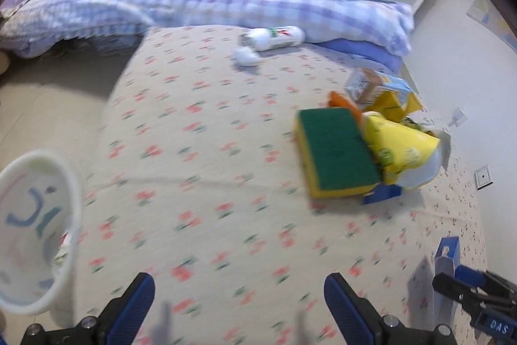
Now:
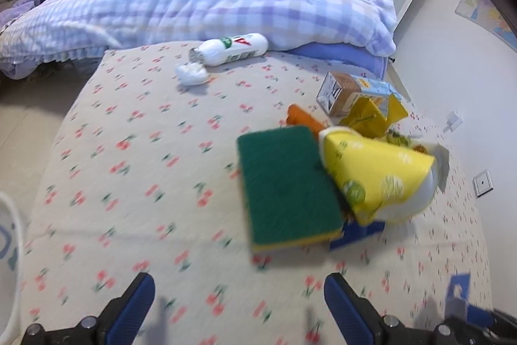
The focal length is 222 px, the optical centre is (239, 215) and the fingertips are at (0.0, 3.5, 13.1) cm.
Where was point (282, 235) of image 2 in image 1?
[340, 184]
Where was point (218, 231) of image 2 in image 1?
[286, 182]
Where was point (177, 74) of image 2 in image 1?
[232, 55]
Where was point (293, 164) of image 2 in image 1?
[342, 135]
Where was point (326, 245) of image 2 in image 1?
[361, 201]
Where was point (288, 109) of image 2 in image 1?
[329, 94]
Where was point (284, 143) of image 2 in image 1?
[334, 119]
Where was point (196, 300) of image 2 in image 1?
[272, 235]
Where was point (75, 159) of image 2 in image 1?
[140, 118]
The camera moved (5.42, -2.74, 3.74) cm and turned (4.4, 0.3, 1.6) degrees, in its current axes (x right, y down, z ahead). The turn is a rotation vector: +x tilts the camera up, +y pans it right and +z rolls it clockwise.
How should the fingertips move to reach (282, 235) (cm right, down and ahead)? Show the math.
Same point in image 1: (340, 184)
Lens distortion: too large to triangulate
Depth by eye ≈ 13.1 cm
Right of the camera = (x − centre x) × depth / focal length = (282 − 239) × 13.1 / 222 = 2.5 cm
Down from the camera = (y − centre y) × depth / focal length = (235 − 215) × 13.1 / 222 = 1.2 cm
From the fingertips = (right, down, depth) − fingertips = (2.5, 1.2, 13.1) − (0.0, 3.5, 13.1) = (2.5, -2.3, 0.0) cm
If I closed now, would that point be between the fingertips? no
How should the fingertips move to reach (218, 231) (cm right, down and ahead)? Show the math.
Same point in image 1: (286, 182)
Lens distortion: small
With the camera's turn undone = (286, 182) rotated by (-4.4, -0.3, -1.6) degrees = (284, 198)
Parallax in x = 284 − 218 = 66 px
Pixels from centre = 284 − 239 = 45 px
Depth = (focal length × move right − pixels from centre × move ahead) / parallax = (222 × 5.42 − 45 × 3.74) / 66 = (1203.24 − 168.3) / 66 = 1034.94 / 66 = 15.7 cm
Right of the camera = (x − centre x) × depth / focal length = (218 − 239) × 15.7 / 222 = -1.5 cm
Down from the camera = (y − centre y) × depth / focal length = (231 − 215) × 15.7 / 222 = 1.1 cm
From the fingertips = (right, down, depth) − fingertips = (-1.5, 1.1, 15.7) − (0.0, 3.5, 13.1) = (-1.5, -2.4, 2.6) cm
If I closed now, would that point be between the fingertips? no
